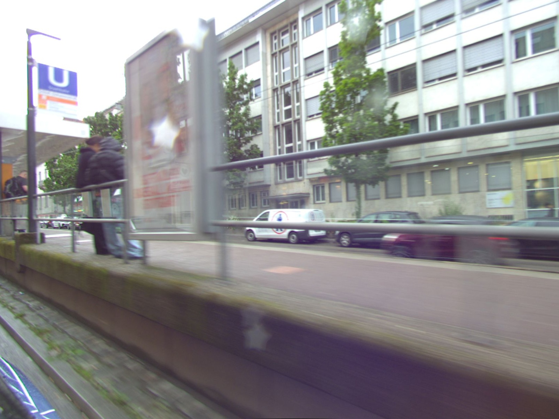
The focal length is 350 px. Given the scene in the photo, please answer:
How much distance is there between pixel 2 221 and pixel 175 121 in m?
9.07

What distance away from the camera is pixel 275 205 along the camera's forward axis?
2343mm

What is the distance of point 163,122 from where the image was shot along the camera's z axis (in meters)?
3.20

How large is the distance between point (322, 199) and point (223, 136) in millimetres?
1208

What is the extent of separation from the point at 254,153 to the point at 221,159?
484 millimetres

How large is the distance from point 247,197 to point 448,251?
30.6ft

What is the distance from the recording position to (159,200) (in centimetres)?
326

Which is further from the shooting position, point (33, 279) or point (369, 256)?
point (369, 256)

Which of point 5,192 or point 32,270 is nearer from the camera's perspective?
point 32,270

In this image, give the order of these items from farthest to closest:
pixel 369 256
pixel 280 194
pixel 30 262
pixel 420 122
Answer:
1. pixel 369 256
2. pixel 30 262
3. pixel 280 194
4. pixel 420 122

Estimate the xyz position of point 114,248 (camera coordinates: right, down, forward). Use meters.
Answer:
(-2.06, 0.47, 4.48)

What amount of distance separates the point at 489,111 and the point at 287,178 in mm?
1168

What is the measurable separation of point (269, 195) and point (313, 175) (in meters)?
0.43

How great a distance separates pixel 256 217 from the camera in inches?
85.5

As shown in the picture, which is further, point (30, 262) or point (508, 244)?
point (508, 244)

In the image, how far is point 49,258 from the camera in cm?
498

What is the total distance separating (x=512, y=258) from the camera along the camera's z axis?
359 inches

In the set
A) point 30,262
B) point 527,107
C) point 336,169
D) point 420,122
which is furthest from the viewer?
point 30,262

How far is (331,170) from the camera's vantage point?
199 centimetres

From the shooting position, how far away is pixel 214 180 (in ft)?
9.28

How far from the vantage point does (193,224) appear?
2.87 m

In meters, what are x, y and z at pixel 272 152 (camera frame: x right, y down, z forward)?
(-0.04, -0.34, 2.12)

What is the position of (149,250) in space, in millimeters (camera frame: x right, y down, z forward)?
(-1857, 564, 5078)
